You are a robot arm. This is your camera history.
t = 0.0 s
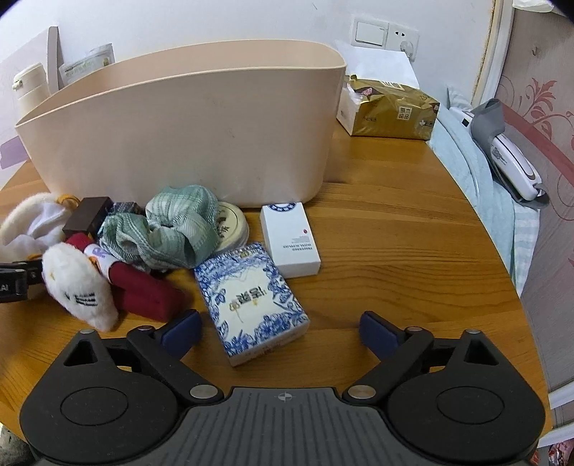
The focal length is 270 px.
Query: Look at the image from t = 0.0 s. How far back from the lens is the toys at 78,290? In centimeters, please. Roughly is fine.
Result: Roughly 12 cm.
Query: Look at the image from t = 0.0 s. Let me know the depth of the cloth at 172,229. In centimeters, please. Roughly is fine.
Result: Roughly 14 cm.
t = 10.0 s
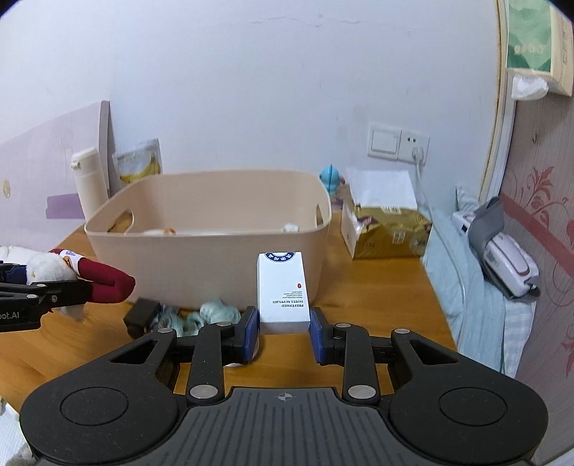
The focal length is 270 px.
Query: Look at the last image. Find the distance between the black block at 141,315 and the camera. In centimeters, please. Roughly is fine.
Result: Roughly 26 cm.
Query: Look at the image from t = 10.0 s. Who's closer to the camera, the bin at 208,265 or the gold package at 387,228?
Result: The bin.
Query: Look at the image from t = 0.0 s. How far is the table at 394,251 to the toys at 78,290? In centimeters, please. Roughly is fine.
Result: Roughly 22 cm.
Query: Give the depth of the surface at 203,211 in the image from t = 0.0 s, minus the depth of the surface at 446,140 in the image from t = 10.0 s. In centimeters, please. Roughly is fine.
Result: -44 cm.
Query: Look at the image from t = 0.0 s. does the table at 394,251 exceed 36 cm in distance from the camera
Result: No.
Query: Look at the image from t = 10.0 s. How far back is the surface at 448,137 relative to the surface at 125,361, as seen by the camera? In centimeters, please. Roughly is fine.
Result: Roughly 52 cm.
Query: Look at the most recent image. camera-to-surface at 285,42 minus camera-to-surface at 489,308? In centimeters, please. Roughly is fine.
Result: Roughly 12 cm.
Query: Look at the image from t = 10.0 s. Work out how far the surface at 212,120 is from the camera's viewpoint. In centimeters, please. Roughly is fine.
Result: Roughly 65 cm.
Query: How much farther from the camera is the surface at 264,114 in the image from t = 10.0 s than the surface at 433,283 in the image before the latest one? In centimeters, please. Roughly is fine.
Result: 45 cm.
